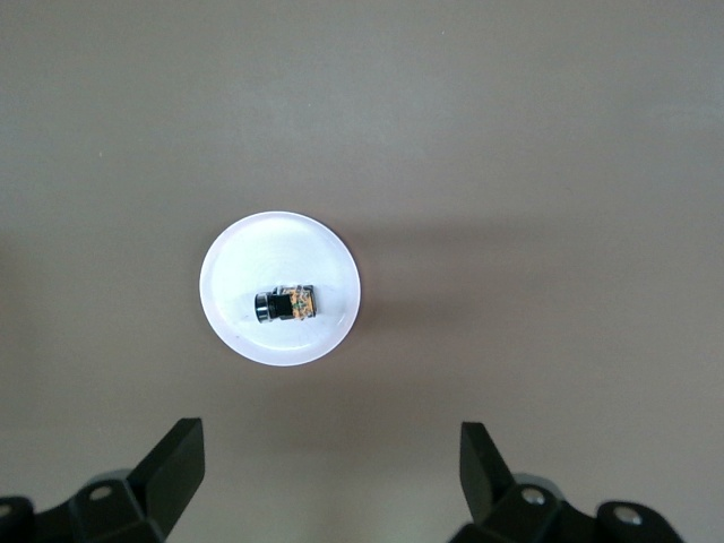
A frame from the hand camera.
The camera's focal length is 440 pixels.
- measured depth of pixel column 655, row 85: 47.2 cm.
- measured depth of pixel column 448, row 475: 58.1 cm.
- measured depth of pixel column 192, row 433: 14.1 cm.
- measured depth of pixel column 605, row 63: 46.7 cm.
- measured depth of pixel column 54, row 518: 10.4 cm.
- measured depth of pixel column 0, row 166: 48.7 cm.
